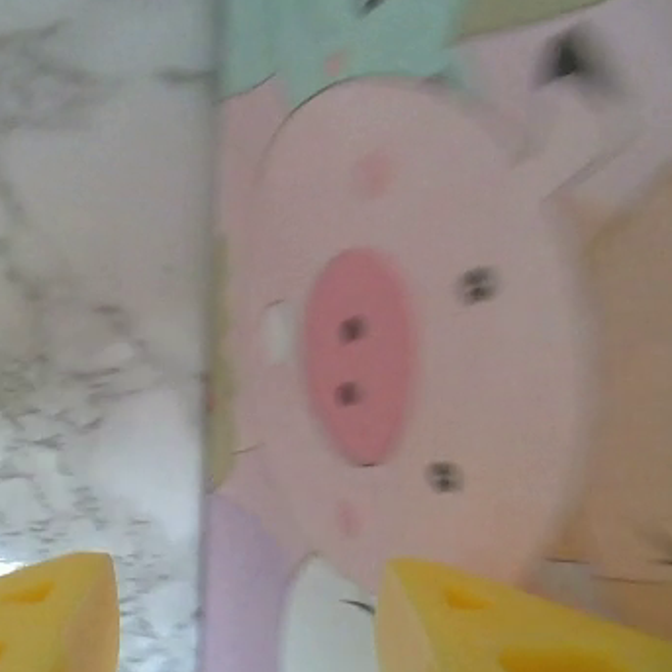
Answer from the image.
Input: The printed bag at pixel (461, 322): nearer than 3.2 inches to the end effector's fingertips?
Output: Yes.
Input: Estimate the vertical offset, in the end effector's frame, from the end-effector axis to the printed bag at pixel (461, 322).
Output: 1.4 inches up.
